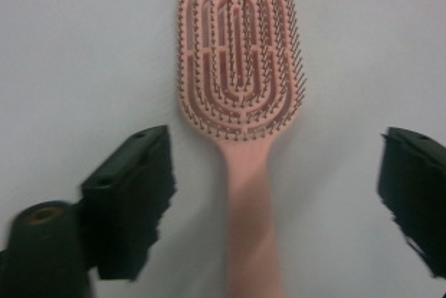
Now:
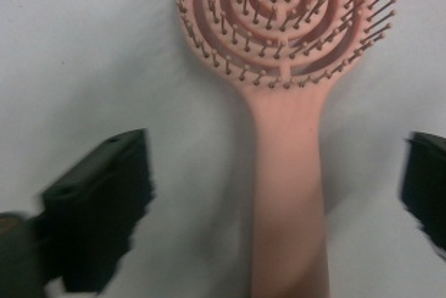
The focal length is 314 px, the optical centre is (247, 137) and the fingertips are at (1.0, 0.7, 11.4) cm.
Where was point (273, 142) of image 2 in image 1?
[238, 174]
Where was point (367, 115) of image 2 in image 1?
[304, 160]
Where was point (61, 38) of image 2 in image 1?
[101, 116]
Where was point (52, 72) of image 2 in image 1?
[94, 138]
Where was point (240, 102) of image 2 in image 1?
[217, 152]
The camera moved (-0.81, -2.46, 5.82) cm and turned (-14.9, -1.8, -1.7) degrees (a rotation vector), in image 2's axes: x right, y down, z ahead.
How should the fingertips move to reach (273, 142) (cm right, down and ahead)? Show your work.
In image 1: (238, 174)
Lens distortion: small
Corrected for the turn = (238, 174) rotated by (14.9, 1.8, 1.7) degrees = (248, 92)
Shift in y = 92 - 142 = -50 px
Pixels from centre = 92 - 137 = -45 px
Depth = (focal length * move down - pixels from centre * move ahead) / shift = (314 * (-2.46) - (-45) * 5.82) / (-50) = (-772.44 - (-261.9)) / (-50) = -510.54 / (-50) = 10.2 cm
Right of the camera = (x - centre x) * depth / focal length = (273 - 247) * 10.2 / 314 = 0.8 cm
Down from the camera = (y - centre y) * depth / focal length = (142 - 137) * 10.2 / 314 = 0.2 cm
From the fingertips = (right, down, depth) - fingertips = (0.8, 0.2, 10.2) - (1.0, 0.7, 11.4) = (-0.2, -0.5, -1.2) cm
Is that point where the fingertips would close? yes
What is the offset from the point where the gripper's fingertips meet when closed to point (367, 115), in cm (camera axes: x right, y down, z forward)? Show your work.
In image 1: (304, 160)
Lens distortion: small
Corrected for the turn = (304, 160) rotated by (14.9, 1.8, 1.7) degrees = (316, 79)
Shift in x = 316 - 367 = -51 px
Pixels from centre = 316 - 247 = 69 px
Depth = (focal length * move right - pixels from centre * move ahead) / shift = (314 * (-0.81) - 69 * 5.82) / (-51) = (-254.34 - 401.58) / (-51) = -655.92 / (-51) = 12.9 cm
Right of the camera = (x - centre x) * depth / focal length = (367 - 247) * 12.9 / 314 = 4.9 cm
Down from the camera = (y - centre y) * depth / focal length = (115 - 137) * 12.9 / 314 = -0.9 cm
From the fingertips = (right, down, depth) - fingertips = (4.9, -0.9, 12.9) - (1.0, 0.7, 11.4) = (3.9, -1.6, 1.5) cm
Is that point where the fingertips would close? no
